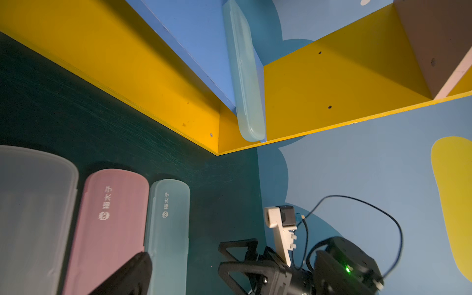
fingertip plane to the outer frosted case @ [38, 176] (inches)	3
the counter pink case @ [109, 239] left/right from fingers (inches; positive means right)	-6
left or right from the gripper to the outer frosted case @ [38, 176]	left
approach-axis distance from the jaw tips to the counter pink case @ [109, 239] (inches)	3
